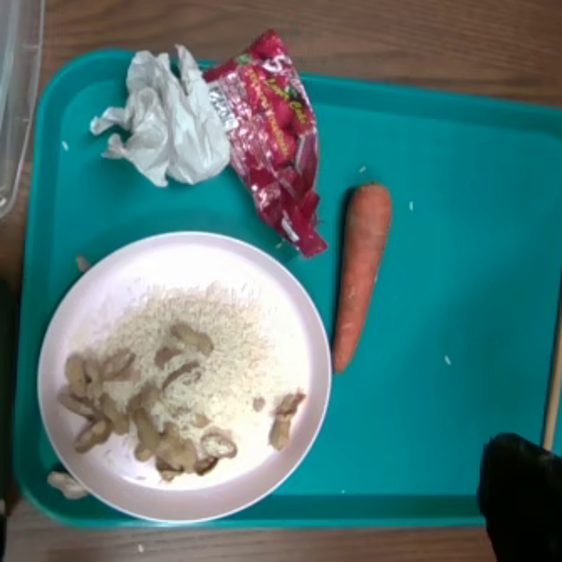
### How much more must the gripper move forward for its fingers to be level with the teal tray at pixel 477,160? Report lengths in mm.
321 millimetres

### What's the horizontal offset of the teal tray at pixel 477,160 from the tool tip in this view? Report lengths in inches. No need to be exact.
right by 7 inches

